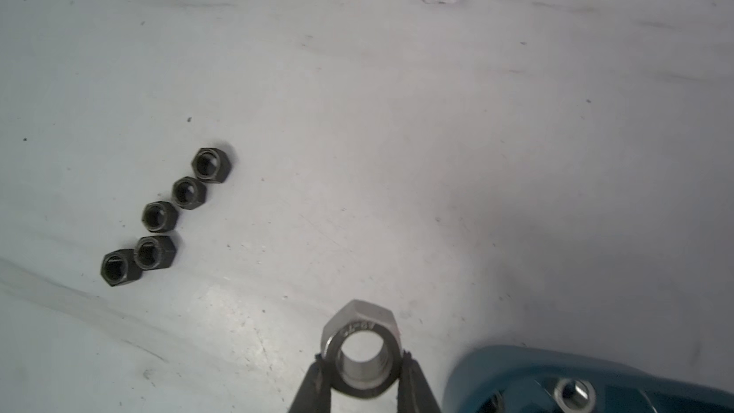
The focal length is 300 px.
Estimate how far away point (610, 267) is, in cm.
19.9
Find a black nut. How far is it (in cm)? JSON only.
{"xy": [212, 164], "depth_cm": 23.0}
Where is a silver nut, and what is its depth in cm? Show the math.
Location: (362, 379)
Endpoints: (322, 354), (400, 343)
Size in pixels = √((400 - 322)² + (354 - 343)²) = 79 px
Real size ≈ 2.4 cm
Distance = focal length × real size / size in pixels = 300 × 2.4 / 79 = 9.1 cm
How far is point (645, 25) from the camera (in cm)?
21.3
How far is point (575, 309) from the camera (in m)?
0.199
